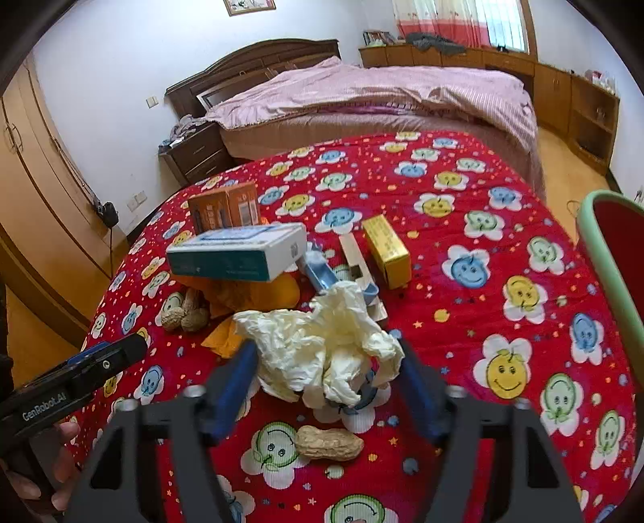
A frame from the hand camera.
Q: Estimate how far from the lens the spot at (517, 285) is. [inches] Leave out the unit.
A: 5.0
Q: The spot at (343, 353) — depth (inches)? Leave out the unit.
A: 4.1
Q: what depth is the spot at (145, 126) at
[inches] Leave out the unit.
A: 50.2
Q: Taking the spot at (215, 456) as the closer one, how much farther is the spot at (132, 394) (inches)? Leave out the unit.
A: 1.5
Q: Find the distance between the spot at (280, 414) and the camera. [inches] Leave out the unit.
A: 4.7
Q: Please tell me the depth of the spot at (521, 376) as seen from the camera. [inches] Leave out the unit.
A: 3.7
